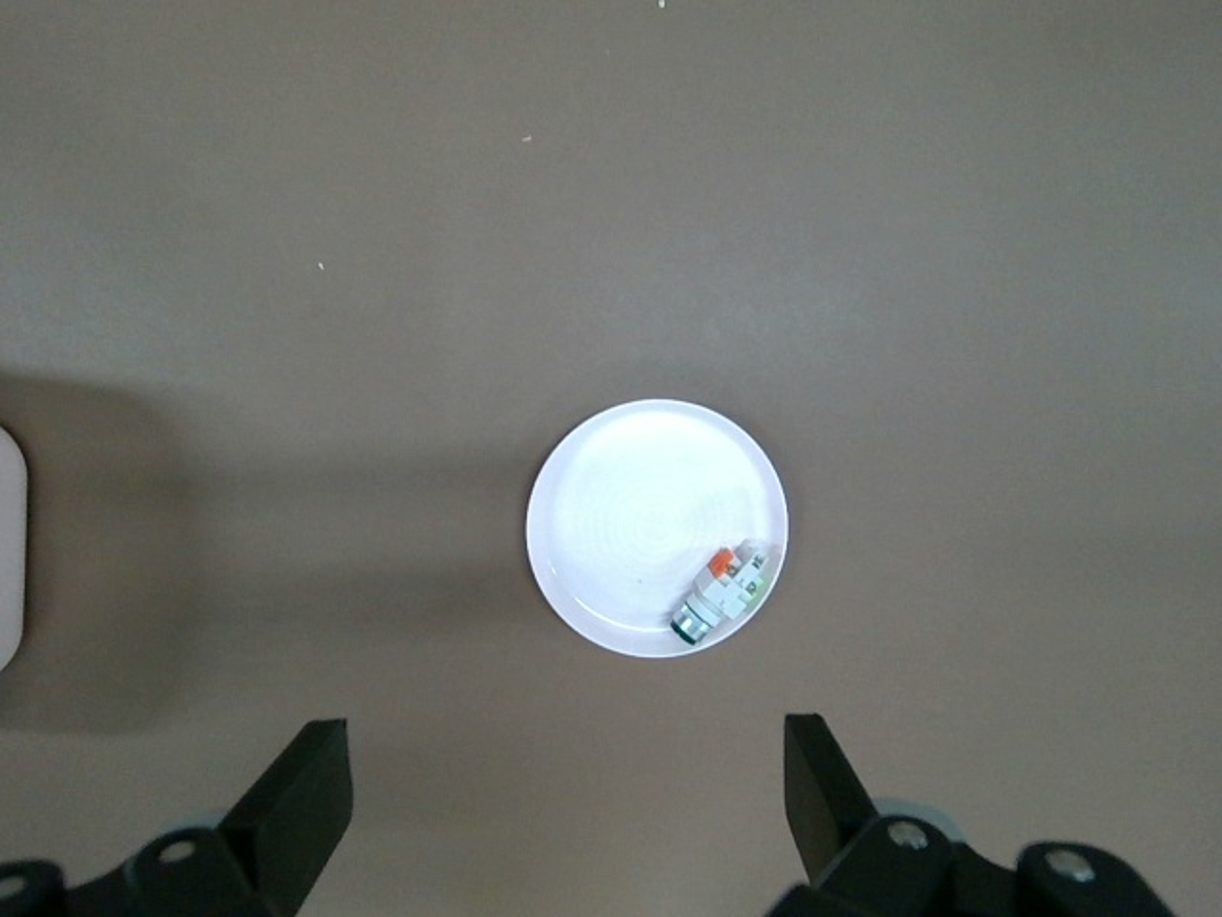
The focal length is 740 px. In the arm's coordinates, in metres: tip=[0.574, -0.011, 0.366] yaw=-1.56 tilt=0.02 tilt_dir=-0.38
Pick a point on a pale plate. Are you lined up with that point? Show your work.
Pale plate: at (655, 486)
Where the gripper would land: (591, 496)
Offset right in the image ≈ 0.046 m
Offset up in the image ≈ 0.007 m
Image right, in the arm's axes = (cos(yaw), sin(yaw)) = (cos(-1.56), sin(-1.56)) = (0.011, -1.000)
Image up, in the arm's axes = (-sin(yaw), cos(yaw)) = (1.000, 0.011)
Move = offset right * image right + offset up * image up = 0.046 * (0.011, -1.000) + 0.007 * (1.000, 0.011) = (0.008, -0.046) m
Target = tip + move = (0.574, -0.011) + (0.008, -0.046) = (0.582, -0.057) m
Length of the move = sqrt(0.008^2 + (-0.046)^2) = 0.047 m
Lined up (within 0.02 m)? 0.047 >= 0.02, so no
